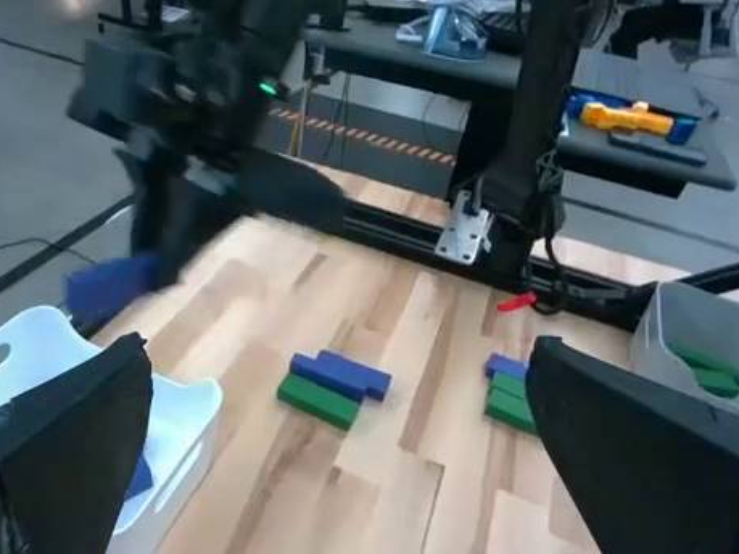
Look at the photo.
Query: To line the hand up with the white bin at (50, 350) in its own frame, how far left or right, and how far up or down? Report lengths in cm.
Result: 22.6cm left and 16.6cm down
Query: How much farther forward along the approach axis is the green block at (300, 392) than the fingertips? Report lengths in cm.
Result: 31.6cm
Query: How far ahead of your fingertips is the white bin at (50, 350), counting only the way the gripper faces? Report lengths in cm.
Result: 30.5cm
